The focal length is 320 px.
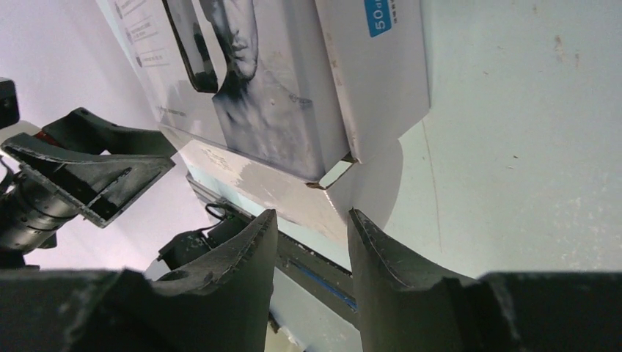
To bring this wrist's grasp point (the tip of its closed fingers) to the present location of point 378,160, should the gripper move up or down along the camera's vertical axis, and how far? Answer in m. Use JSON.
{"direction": "up", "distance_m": 0.025}

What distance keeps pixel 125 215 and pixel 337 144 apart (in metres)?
0.79

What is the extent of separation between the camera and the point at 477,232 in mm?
194

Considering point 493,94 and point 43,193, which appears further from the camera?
point 43,193

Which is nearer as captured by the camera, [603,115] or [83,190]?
[603,115]

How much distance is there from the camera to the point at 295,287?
575 millimetres

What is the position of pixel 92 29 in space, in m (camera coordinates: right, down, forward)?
(-0.462, -0.310, 0.653)

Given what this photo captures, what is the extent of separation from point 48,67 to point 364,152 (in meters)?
0.76

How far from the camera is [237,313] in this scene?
0.07m

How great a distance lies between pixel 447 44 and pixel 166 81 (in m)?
0.19

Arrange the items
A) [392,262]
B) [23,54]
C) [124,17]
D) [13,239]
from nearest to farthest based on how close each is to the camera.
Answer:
1. [392,262]
2. [124,17]
3. [13,239]
4. [23,54]

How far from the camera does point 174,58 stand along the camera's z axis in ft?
0.66

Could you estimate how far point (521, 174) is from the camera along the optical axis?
0.15 m

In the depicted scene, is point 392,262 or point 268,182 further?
point 268,182

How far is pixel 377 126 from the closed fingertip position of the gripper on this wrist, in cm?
5.0

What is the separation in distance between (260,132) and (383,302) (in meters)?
0.11

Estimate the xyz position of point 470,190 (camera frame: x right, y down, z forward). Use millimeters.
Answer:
(91, 7, 181)

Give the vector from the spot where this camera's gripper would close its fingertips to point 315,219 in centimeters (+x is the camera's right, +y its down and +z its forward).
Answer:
(0.2, 0.5, 1.5)

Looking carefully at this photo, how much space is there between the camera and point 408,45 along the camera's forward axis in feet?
0.48

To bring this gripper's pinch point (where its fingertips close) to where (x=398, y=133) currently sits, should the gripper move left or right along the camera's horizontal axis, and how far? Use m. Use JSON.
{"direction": "right", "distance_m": 0.043}

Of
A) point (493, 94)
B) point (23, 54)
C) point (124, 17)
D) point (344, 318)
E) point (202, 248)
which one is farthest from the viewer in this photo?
point (23, 54)

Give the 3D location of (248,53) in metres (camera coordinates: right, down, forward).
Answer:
(-0.028, -0.053, 0.136)

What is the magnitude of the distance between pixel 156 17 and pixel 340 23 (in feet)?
0.46

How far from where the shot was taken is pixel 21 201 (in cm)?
29.8

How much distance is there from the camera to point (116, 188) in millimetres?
284

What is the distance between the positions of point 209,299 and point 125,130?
354mm

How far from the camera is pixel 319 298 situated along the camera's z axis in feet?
1.63
